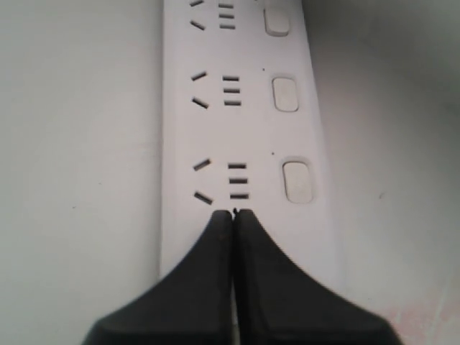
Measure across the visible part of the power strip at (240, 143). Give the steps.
True size ≈ 7.0 cm
Opposite edges: (164, 143), (324, 145)
Size in the image = √((324 − 164)² + (145 − 143)²) = 160 px
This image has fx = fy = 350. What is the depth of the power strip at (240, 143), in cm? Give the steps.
Depth = focal length × true size ÷ size in the image = 350 × 7.0 ÷ 160 = 15.3 cm
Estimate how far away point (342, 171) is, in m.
0.18
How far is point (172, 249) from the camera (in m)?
0.13
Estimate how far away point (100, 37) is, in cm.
17.9
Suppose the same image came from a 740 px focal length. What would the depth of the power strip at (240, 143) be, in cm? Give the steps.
Depth = focal length × true size ÷ size in the image = 740 × 7.0 ÷ 160 = 32.4 cm
